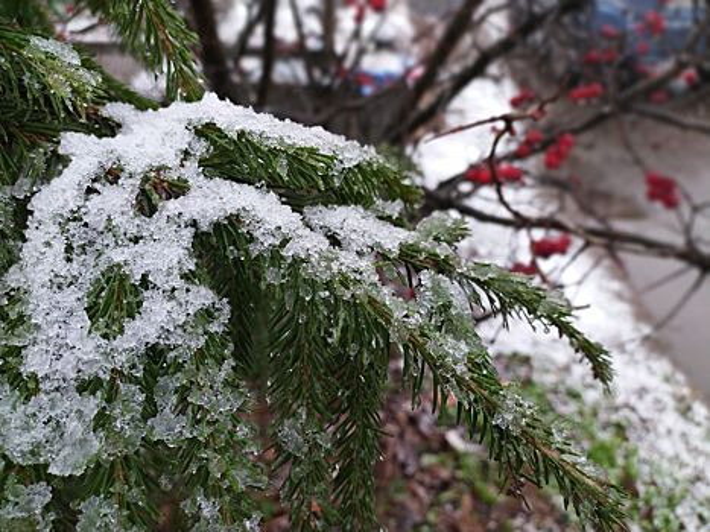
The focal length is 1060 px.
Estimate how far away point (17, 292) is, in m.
0.468
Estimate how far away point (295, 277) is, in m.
0.480
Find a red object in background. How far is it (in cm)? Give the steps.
Position in the image: (500, 174)
Edges: (465, 175), (523, 172)
Apparent span = sqrt((523 - 465)^2 + (175 - 172)^2) = 58 px
True span: about 5.5 cm
Depth = focal length * true span / apparent span = 1060 * 5.5 / 58 = 100.5 cm
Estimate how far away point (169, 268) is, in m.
0.471
